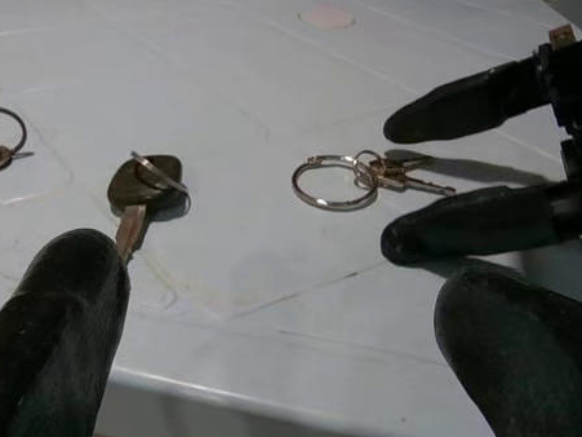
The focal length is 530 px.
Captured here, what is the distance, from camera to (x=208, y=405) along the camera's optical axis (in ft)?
0.539

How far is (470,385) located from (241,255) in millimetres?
137

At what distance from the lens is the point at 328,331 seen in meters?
0.189

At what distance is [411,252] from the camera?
8.50 inches

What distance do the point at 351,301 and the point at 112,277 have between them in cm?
12.5

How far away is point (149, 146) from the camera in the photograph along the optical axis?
27.9 cm

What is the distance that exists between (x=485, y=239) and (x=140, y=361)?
0.434 feet

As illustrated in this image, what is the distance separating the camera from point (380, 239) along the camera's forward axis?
0.763ft

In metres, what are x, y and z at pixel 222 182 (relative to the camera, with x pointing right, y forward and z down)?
(-0.034, 0.258, -0.017)

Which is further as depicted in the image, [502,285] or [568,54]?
[568,54]

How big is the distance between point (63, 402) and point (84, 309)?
0.014 metres

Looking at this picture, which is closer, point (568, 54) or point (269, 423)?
point (269, 423)

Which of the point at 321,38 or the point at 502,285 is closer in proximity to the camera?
the point at 502,285

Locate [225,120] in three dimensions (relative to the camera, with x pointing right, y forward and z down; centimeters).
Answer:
(-3.9, 30.9, -5.7)

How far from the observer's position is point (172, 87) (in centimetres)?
34.0

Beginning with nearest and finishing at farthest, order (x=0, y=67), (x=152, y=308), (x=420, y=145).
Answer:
(x=152, y=308), (x=420, y=145), (x=0, y=67)

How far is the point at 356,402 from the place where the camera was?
167mm

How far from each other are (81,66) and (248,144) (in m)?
0.152

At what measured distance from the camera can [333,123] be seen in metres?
0.316

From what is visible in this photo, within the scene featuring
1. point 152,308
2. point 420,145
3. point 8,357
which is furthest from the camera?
point 420,145

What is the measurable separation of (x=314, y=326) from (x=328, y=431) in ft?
0.133

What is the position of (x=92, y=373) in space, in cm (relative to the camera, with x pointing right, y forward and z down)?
(-3.1, 8.0, 2.4)

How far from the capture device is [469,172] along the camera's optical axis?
0.282 m
